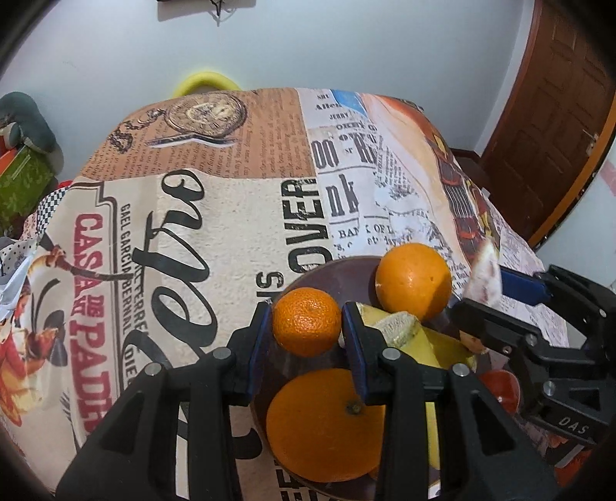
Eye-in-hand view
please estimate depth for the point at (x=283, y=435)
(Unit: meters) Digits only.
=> 0.081
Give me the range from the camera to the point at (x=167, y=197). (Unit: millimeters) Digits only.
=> 210
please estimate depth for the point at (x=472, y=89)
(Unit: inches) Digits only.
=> 43.0
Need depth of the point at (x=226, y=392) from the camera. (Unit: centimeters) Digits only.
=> 6.3
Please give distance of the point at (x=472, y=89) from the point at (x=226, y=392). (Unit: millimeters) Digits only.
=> 1962
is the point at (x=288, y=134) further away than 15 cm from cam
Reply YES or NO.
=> YES
